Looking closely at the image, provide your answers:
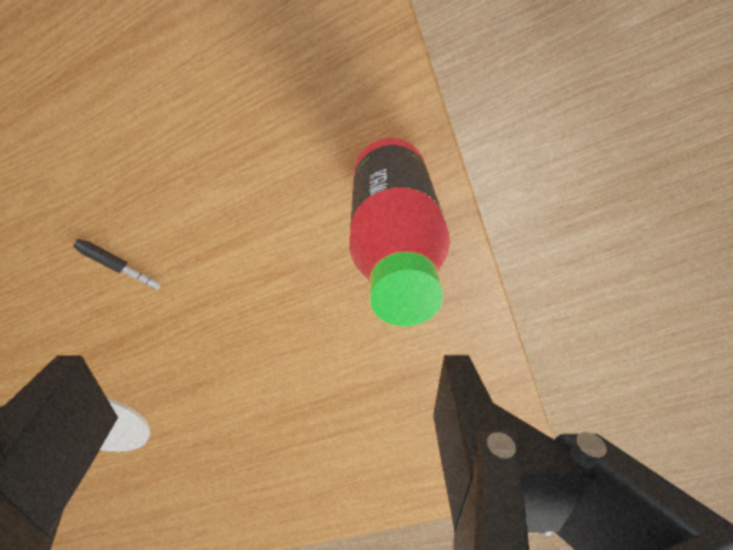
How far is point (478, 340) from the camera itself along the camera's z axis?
36.5 centimetres

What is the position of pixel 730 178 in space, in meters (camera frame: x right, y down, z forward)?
(0.887, -0.235, 0.949)

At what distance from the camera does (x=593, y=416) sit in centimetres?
151.3

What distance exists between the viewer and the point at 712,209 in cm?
99.9

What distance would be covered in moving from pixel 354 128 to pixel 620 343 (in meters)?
1.37

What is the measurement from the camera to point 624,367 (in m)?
1.35

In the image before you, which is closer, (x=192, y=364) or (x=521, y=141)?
(x=192, y=364)

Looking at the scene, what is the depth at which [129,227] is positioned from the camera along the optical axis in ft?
0.97

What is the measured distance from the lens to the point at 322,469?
500mm

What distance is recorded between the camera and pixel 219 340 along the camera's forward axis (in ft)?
1.20

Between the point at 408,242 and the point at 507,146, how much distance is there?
84.8cm

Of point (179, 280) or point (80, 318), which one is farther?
point (80, 318)

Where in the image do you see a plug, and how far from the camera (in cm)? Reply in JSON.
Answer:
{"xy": [112, 261], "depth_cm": 30.2}

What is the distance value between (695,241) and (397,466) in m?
1.07

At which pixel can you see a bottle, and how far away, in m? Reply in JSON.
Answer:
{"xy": [398, 232], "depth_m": 0.170}

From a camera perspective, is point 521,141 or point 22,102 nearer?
point 22,102

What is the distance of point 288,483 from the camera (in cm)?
52.2

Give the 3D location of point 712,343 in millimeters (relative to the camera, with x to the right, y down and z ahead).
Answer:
(1136, 223, 1280)

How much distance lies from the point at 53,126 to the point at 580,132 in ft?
3.16
